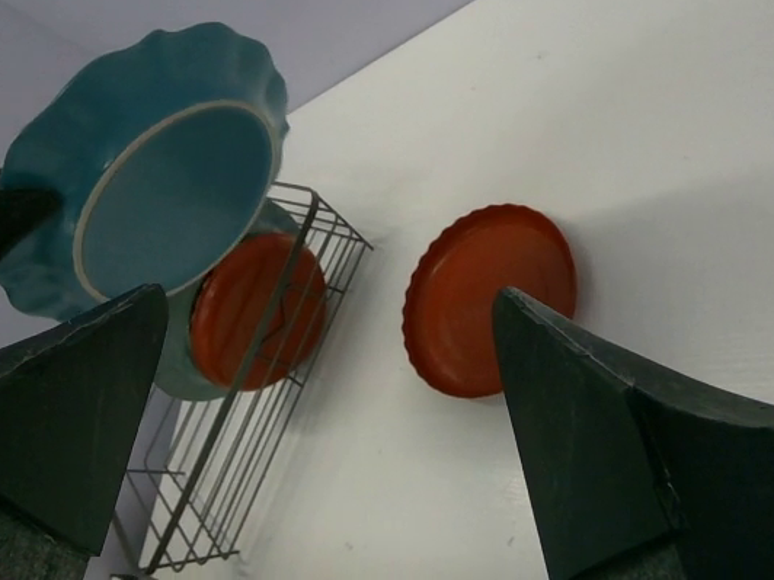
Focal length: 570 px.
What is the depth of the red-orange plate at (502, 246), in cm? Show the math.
True size ≈ 17.2 cm
Edge pixels: (416, 370), (553, 225)
Size in pixels = sqrt((553 - 416)^2 + (370 - 225)^2) = 199 px
Distance from the camera = focal length * true size / size in pixels = 570 * 17.2 / 199 = 49.3 cm
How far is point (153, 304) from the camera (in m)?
0.141
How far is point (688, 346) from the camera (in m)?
0.365
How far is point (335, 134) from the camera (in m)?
0.817
